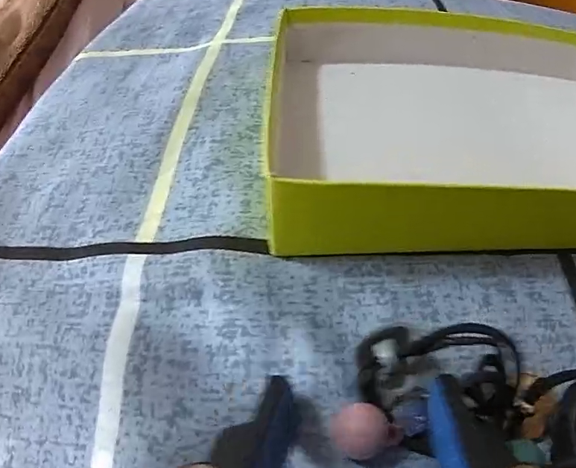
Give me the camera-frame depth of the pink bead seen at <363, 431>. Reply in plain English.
I'd estimate 105 millimetres.
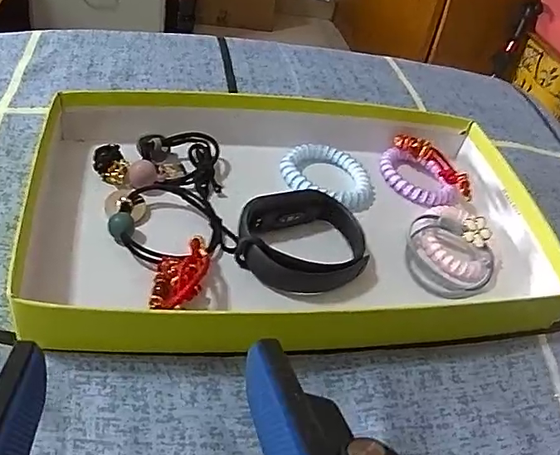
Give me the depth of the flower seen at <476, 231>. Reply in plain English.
I'd estimate 269 millimetres.
